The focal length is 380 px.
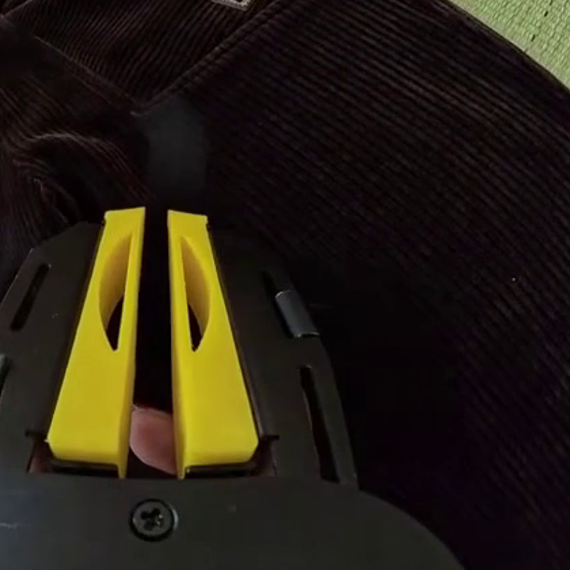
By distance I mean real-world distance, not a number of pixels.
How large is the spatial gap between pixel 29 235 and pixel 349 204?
17.5 cm

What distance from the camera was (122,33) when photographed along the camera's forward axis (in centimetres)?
19.8

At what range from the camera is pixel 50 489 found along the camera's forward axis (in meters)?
0.045

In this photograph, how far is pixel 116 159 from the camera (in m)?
0.188

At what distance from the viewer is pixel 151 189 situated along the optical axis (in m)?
0.191

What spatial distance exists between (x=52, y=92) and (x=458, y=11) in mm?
265

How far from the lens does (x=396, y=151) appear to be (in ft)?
0.597

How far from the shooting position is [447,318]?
6.86 inches

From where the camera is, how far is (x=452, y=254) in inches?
6.93

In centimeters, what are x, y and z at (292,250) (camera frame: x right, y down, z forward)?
(0.4, -1.6, 18.4)

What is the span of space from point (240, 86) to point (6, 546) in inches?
8.43

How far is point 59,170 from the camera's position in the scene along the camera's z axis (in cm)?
18.0

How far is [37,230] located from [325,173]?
15.9 centimetres

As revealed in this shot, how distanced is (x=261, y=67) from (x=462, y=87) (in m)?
0.110

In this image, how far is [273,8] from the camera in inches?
7.46

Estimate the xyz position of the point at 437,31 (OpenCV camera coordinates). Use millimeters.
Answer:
(95, -130, 180)

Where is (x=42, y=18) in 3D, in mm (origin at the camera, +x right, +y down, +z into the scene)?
(-173, -206, 201)

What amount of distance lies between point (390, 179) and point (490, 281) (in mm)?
67
